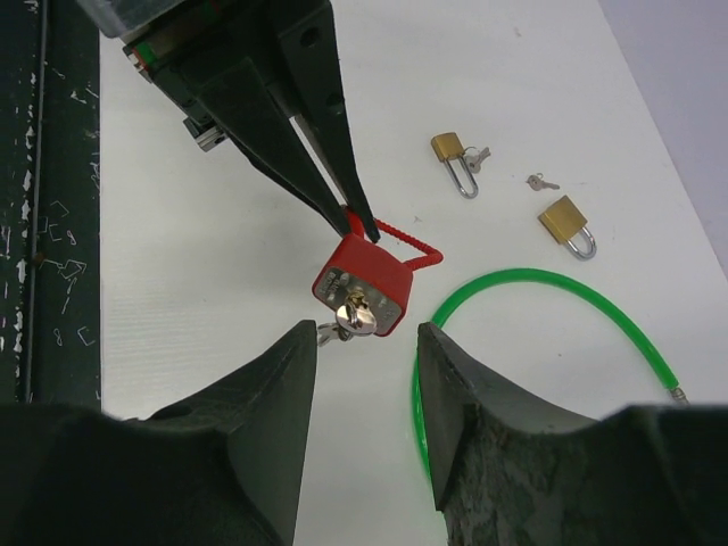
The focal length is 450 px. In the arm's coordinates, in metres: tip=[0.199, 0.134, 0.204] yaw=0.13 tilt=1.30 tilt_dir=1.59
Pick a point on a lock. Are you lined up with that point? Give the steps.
Lock: pixel (360, 267)
Going straight down, the gripper lands at: (360, 338)
Gap right in the image: about -0.002 m
Gap up in the image: about 0.025 m
Image right, in the arm's axes = (cos(yaw), sin(yaw)) = (cos(0.13), sin(0.13)) = (0.992, 0.130)
Image up, in the arm's axes = (-sin(yaw), cos(yaw)) = (-0.130, 0.992)
Move = gap right * image right + gap up * image up = -0.002 * (0.992, 0.130) + 0.025 * (-0.130, 0.992) = (-0.005, 0.025) m
Target = tip + move = (0.199, 0.134) + (-0.005, 0.025) = (0.194, 0.159) m
Length of the move = sqrt((-0.005)^2 + 0.025^2) = 0.025 m
Lined up (within 0.02 m)? 0.025 >= 0.02, so no
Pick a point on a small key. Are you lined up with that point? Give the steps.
Small key: pixel (537, 182)
Going straight down, the gripper lands at: (360, 338)
Gap right in the image: about 0.272 m
Gap up in the image: about 0.254 m
Image right, in the arm's axes = (cos(yaw), sin(yaw)) = (cos(0.13), sin(0.13)) = (0.992, 0.130)
Image up, in the arm's axes = (-sin(yaw), cos(yaw)) = (-0.130, 0.992)
Move = gap right * image right + gap up * image up = 0.272 * (0.992, 0.130) + 0.254 * (-0.130, 0.992) = (0.237, 0.287) m
Target = tip + move = (0.199, 0.134) + (0.237, 0.287) = (0.436, 0.421) m
Length of the move = sqrt(0.237^2 + 0.287^2) = 0.372 m
Lined up (within 0.02 m)? 0.372 >= 0.02, so no
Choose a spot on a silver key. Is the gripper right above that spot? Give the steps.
Silver key: pixel (476, 158)
Going straight down, the gripper lands at: (360, 338)
Gap right in the image: about 0.191 m
Gap up in the image: about 0.263 m
Image right, in the arm's axes = (cos(yaw), sin(yaw)) = (cos(0.13), sin(0.13)) = (0.992, 0.130)
Image up, in the arm's axes = (-sin(yaw), cos(yaw)) = (-0.130, 0.992)
Move = gap right * image right + gap up * image up = 0.191 * (0.992, 0.130) + 0.263 * (-0.130, 0.992) = (0.155, 0.286) m
Target = tip + move = (0.199, 0.134) + (0.155, 0.286) = (0.354, 0.420) m
Length of the move = sqrt(0.155^2 + 0.286^2) = 0.325 m
Lined up (within 0.02 m)? 0.325 >= 0.02, so no
